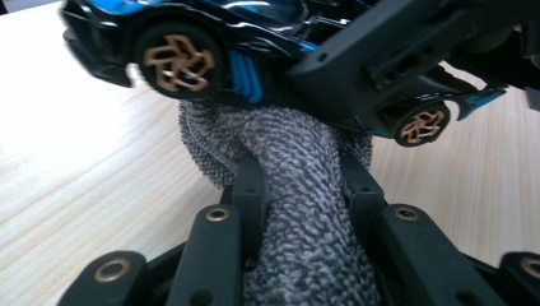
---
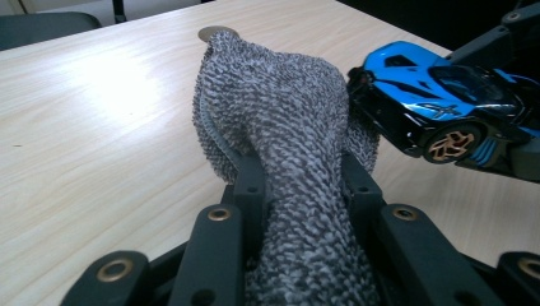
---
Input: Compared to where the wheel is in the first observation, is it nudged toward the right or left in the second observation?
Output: right
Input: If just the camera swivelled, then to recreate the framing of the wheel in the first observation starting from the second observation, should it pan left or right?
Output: right
